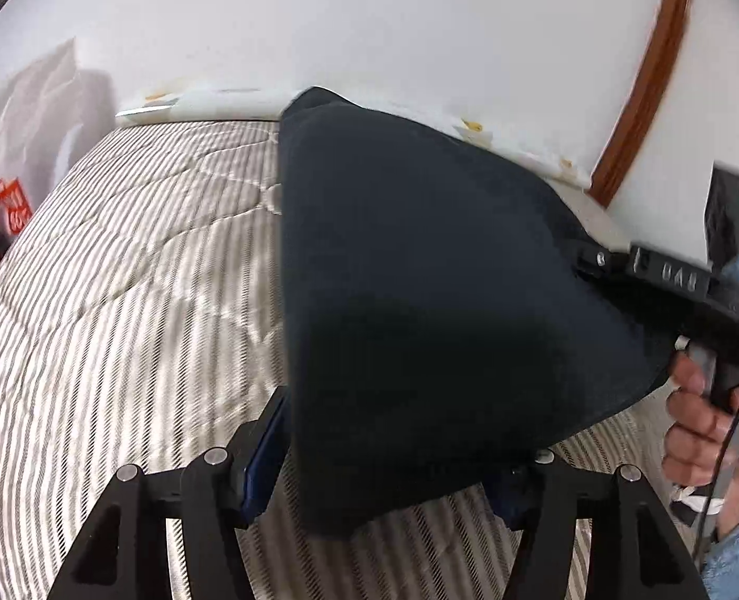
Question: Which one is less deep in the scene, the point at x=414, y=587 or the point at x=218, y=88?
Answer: the point at x=414, y=587

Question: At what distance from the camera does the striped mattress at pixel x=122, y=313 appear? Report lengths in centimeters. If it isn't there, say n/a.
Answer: 14.3 cm

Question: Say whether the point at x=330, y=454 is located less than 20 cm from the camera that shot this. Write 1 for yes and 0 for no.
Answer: 1

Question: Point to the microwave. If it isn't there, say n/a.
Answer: n/a

